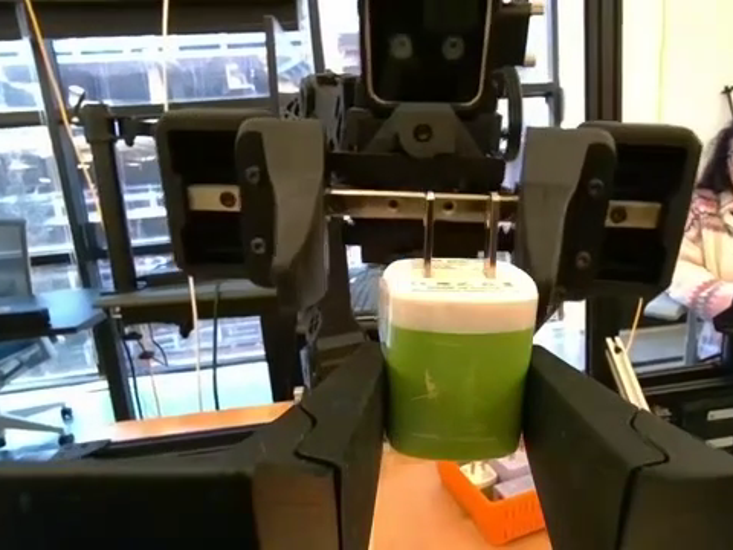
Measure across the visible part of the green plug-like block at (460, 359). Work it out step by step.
Real size: about 2.7 cm
Endpoints: (387, 359), (529, 359)
Size in the image = 529 - 387 = 142 px
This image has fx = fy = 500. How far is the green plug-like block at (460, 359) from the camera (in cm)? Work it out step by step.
Depth = focal length * real size / size in the image = 500 * 2.7 / 142 = 9.5 cm
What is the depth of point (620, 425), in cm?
6.9
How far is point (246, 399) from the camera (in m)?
2.372
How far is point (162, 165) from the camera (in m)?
0.173
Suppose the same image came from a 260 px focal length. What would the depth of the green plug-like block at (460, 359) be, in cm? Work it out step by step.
Depth = focal length * real size / size in the image = 260 * 2.7 / 142 = 4.9 cm
